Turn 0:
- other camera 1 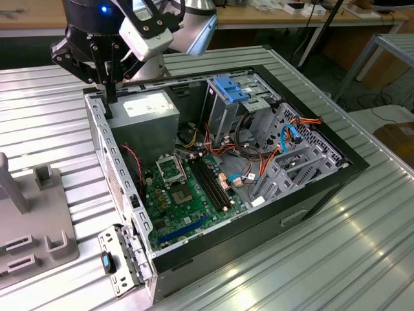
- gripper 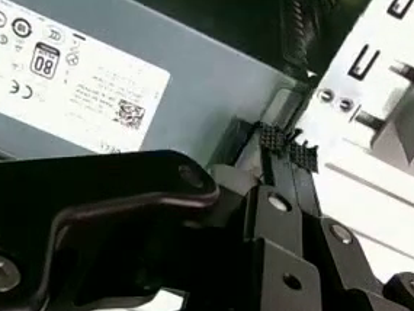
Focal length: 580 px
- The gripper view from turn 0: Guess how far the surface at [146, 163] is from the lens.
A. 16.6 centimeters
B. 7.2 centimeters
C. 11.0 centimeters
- C
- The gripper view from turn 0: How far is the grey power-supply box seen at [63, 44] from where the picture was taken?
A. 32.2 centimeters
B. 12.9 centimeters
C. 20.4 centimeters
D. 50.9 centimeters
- C
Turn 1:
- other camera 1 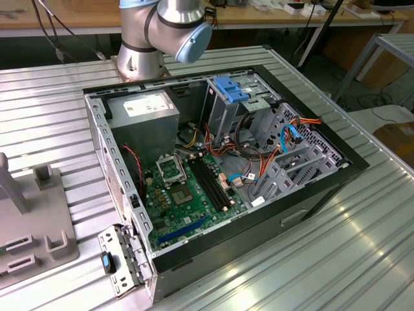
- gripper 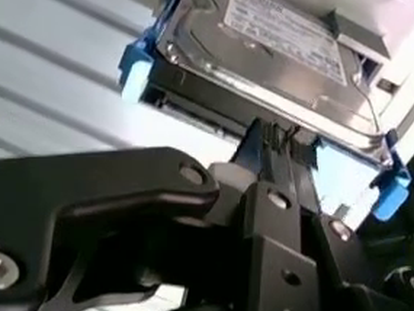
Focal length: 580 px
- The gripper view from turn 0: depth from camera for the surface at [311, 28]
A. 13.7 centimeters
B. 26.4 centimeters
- B
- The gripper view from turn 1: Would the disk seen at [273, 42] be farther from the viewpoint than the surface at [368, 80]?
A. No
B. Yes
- A
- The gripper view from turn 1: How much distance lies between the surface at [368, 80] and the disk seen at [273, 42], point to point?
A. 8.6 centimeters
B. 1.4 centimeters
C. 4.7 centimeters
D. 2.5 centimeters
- A
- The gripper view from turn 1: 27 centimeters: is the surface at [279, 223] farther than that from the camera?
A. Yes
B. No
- B
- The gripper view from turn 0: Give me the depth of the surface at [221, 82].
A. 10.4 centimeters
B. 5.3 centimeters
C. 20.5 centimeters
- C
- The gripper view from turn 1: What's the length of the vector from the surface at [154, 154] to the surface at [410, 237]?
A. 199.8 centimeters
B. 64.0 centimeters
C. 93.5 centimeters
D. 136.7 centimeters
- D
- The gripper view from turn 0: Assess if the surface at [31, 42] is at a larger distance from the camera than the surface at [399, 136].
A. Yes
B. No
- B
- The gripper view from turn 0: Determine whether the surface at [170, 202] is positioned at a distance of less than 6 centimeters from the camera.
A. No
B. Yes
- A
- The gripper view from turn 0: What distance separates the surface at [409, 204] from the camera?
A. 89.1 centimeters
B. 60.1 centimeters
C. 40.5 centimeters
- C
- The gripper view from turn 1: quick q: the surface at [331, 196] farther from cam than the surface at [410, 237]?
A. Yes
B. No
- B
